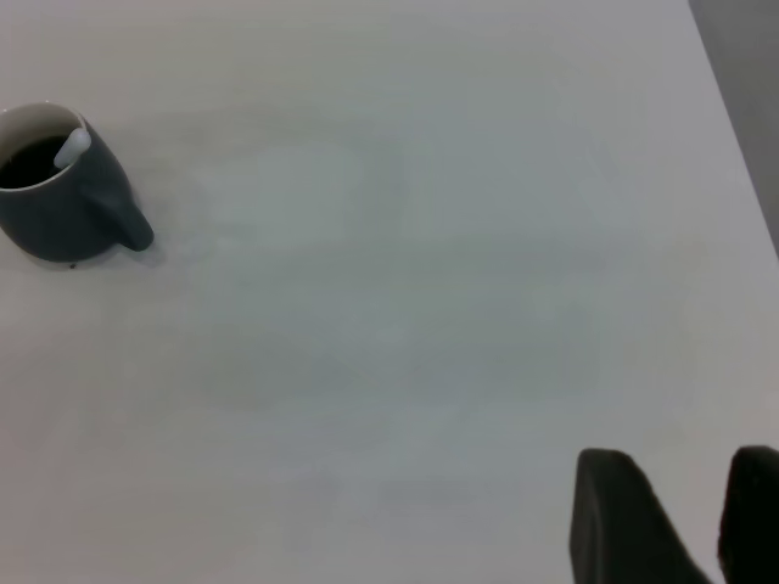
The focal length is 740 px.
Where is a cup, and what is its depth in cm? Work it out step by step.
Position in the image: (60, 207)
Edges: (54, 105), (82, 259)
Apparent size = sqrt((82 - 54)**2 + (259 - 105)**2) = 157 px
Actual size ~ 11.1 cm
Depth = focal length * actual size / apparent size = 740 * 11.1 / 157 = 52.3 cm
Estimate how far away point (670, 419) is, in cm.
49.1
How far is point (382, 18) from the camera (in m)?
0.673
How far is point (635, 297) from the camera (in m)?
0.534
